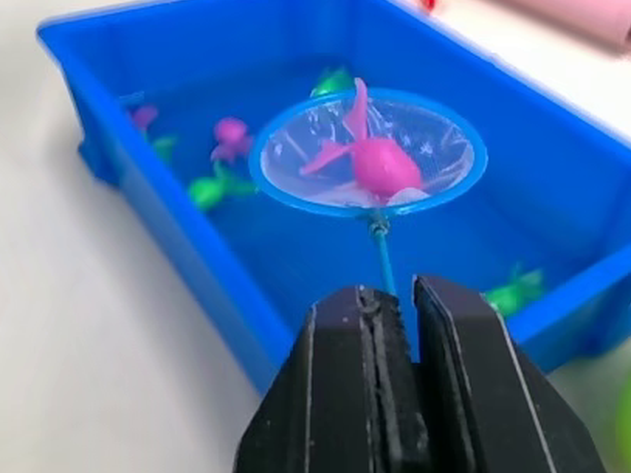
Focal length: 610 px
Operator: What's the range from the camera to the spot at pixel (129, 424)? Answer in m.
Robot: 0.272 meters
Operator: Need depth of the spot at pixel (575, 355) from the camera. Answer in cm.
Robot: 25.9 centimeters
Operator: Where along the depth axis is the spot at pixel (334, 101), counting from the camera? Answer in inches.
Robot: 8.8 inches
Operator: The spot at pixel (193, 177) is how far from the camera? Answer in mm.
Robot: 352 millimeters
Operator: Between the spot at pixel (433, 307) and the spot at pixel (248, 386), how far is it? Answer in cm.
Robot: 21.7 centimeters
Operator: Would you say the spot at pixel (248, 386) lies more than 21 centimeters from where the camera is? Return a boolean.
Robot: true
